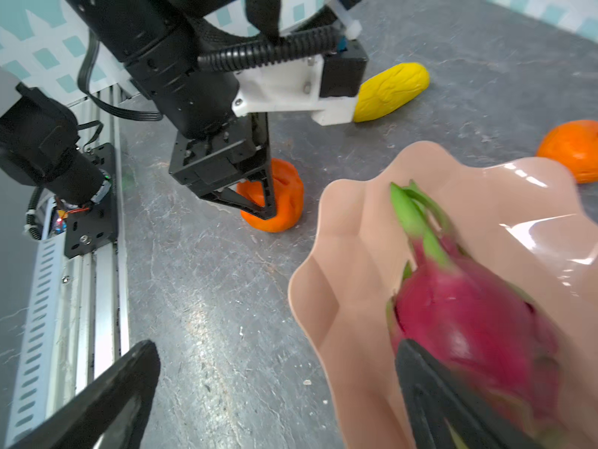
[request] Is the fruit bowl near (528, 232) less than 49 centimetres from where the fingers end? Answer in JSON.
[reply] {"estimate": true}
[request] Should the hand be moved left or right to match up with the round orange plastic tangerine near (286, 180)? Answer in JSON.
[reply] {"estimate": "right"}
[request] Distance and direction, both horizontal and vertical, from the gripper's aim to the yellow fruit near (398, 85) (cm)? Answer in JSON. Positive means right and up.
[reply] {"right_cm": 16.4, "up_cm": 8.1}
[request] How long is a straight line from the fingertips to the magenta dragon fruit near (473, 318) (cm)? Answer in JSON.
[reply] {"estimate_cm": 12.0}
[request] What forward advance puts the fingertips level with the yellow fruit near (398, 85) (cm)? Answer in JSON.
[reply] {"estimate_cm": 30.1}
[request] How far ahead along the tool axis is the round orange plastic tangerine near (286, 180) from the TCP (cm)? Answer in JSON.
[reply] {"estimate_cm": 18.0}
